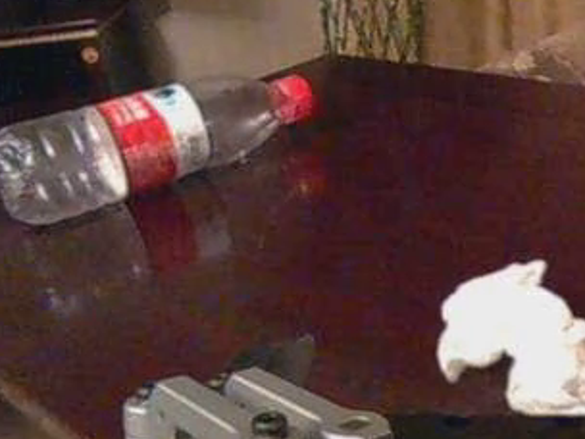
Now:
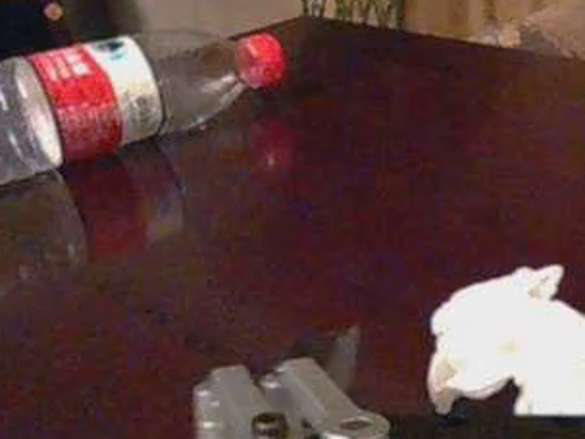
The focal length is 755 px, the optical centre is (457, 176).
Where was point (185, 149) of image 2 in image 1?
[229, 180]
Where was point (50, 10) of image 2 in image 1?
[88, 54]
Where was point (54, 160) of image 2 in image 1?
[121, 193]
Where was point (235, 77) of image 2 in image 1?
[271, 115]
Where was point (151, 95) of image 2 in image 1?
[200, 134]
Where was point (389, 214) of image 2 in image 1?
[408, 228]
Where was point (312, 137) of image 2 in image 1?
[340, 165]
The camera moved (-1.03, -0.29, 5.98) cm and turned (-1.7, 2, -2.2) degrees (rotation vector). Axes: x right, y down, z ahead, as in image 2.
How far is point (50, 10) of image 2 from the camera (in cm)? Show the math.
Match in image 1: (88, 54)
Lens distortion: small
With the camera's turn undone = (88, 54) rotated by (1.7, -2, 2.2) degrees = (58, 14)
Parallax in x = 58 - 50 = 8 px, too small to triangulate
Estimated depth: about 195.5 cm
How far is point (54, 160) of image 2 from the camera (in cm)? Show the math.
Match in image 1: (121, 193)
Lens distortion: small
With the camera's turn undone = (121, 193) rotated by (1.7, -2, 2.2) degrees = (89, 157)
Parallax in x = 89 - 54 = 35 px
Pixels from centre = 89 - 457 = -368 px
Depth = (focal length * move right - pixels from centre * move ahead) / parallax = (755 * (-1.03) - (-368) * 5.98) / 35 = (-777.65 - (-2200.64)) / 35 = 1422.99 / 35 = 40.7 cm
